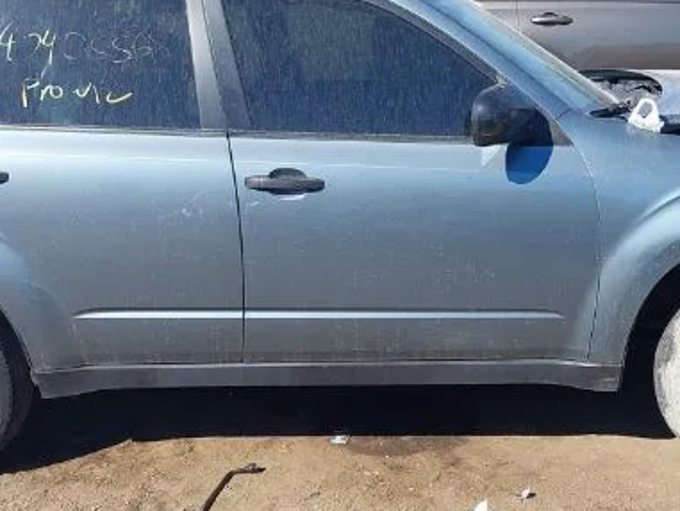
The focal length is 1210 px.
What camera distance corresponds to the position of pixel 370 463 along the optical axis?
4.37 m

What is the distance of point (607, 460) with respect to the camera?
433 centimetres

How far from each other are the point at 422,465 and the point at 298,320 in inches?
29.0

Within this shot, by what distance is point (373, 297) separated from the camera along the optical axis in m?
4.02

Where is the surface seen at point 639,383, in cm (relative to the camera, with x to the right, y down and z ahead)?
(124, 53, 503)

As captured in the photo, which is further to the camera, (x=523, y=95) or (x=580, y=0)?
(x=580, y=0)

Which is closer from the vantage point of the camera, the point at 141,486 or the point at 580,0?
the point at 141,486

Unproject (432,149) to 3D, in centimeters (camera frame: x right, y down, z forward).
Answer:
(30, -35, 396)

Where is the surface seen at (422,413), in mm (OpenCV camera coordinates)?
(323, 620, 4780)

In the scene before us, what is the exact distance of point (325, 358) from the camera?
411cm

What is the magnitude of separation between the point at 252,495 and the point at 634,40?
524 centimetres

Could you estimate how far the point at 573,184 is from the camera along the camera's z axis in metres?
3.93

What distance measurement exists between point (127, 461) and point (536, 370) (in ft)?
4.99

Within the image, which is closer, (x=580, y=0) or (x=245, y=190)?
(x=245, y=190)

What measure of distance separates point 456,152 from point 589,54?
15.2ft

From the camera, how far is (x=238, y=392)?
16.7ft

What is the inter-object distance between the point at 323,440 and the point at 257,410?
408 mm

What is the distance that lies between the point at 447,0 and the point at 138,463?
2004 mm

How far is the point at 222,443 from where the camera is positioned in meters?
4.58

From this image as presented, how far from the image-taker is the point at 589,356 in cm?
408

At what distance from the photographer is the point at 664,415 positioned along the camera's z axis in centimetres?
418
